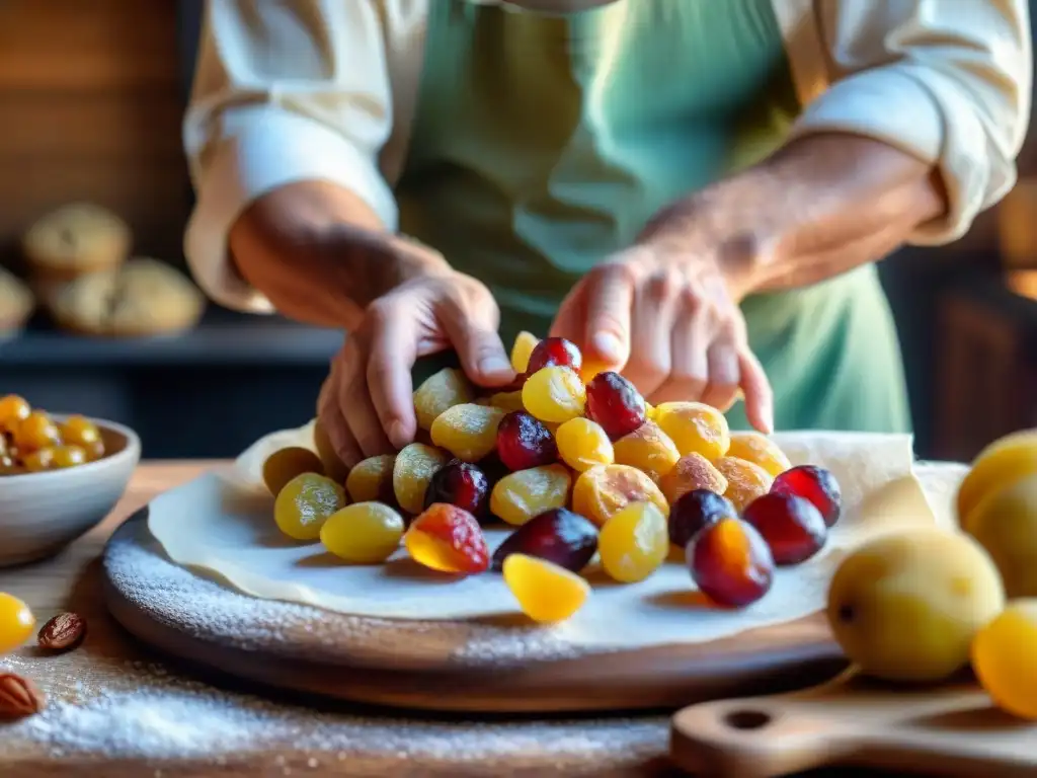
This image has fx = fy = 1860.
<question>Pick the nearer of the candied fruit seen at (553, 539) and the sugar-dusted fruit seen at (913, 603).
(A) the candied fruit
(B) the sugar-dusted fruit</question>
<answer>B</answer>
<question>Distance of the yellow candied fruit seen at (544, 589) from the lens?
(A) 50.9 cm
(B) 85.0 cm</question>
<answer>B</answer>
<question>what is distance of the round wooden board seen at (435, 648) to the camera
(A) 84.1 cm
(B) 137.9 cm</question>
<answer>A</answer>
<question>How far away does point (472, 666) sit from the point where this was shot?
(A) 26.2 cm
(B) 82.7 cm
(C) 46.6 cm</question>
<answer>B</answer>
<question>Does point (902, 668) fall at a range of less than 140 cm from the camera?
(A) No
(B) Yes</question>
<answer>B</answer>
